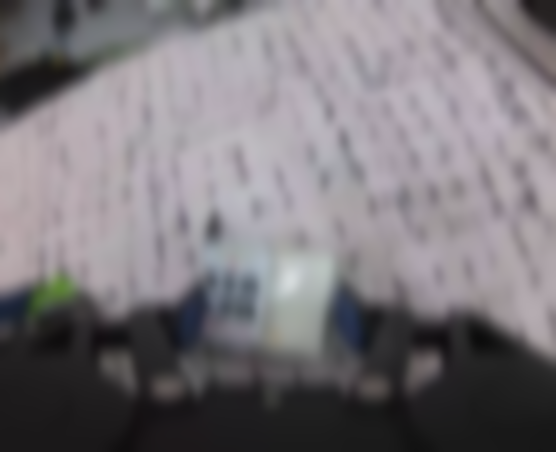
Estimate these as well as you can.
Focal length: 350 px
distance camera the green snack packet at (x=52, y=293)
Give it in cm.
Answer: 16.9 cm
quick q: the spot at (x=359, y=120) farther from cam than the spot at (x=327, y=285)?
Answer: yes
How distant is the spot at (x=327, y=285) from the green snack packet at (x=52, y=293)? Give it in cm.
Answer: 15.5 cm
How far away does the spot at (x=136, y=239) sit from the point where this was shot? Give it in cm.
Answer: 20.2 cm
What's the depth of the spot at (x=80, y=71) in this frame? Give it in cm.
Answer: 85.4 cm
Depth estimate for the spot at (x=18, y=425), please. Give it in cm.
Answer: 3.8 cm
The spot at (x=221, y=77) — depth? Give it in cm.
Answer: 23.1 cm
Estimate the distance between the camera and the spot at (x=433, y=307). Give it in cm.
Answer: 14.5 cm
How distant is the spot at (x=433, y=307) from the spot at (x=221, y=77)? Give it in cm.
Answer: 20.1 cm
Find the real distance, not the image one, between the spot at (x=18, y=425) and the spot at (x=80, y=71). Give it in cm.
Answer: 110.3 cm
